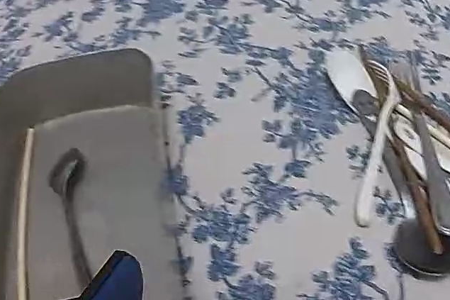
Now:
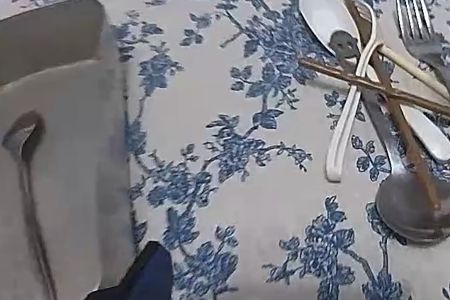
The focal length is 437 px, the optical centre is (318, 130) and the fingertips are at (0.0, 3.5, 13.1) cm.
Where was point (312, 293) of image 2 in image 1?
out of view
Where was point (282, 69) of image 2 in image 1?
[308, 124]
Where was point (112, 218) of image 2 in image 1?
[159, 252]
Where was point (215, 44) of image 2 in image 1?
[246, 98]
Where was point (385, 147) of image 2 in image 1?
[400, 195]
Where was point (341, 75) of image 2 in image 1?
[362, 132]
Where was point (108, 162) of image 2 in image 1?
[152, 202]
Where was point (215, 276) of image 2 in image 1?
out of view
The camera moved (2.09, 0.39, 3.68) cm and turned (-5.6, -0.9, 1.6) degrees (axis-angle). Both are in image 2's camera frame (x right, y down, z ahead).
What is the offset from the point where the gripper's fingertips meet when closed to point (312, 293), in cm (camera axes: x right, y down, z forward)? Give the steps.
Same point in image 1: out of view, so can't triangulate
Depth by eye ≈ 19.5 cm
Right of the camera ≈ -0.3 cm
Down from the camera ≈ 7.7 cm
From the fingertips = (right, down, depth) - fingertips = (-0.3, 7.7, 19.5) - (0.0, 3.5, 13.1) = (-0.3, 4.2, 6.4) cm
Between the fingers? no
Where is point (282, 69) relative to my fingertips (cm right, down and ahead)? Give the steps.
Same point in image 1: (308, 124)
Lens distortion: small
Corrected for the turn = (308, 124) rotated by (5.6, 0.9, -1.6) degrees = (314, 81)
Parallax in x = 314 - 282 = 32 px
Pixels from centre = 314 - 318 = -4 px
Depth = (focal length · move right - pixels from centre · move ahead) / parallax = (437 · 2.09 - (-4) · 3.68) / 32 = (913.33 - (-14.72)) / 32 = 928.05 / 32 = 29.0 cm
Right of the camera = (x - centre x) · depth / focal length = (282 - 318) · 29.0 / 437 = -2.4 cm
Down from the camera = (y - centre y) · depth / focal length = (69 - 130) · 29.0 / 437 = -4.0 cm
From the fingertips = (right, down, depth) - fingertips = (-2.4, -4.0, 29.0) - (0.0, 3.5, 13.1) = (-2.4, -7.5, 15.9) cm
Between the fingers? no
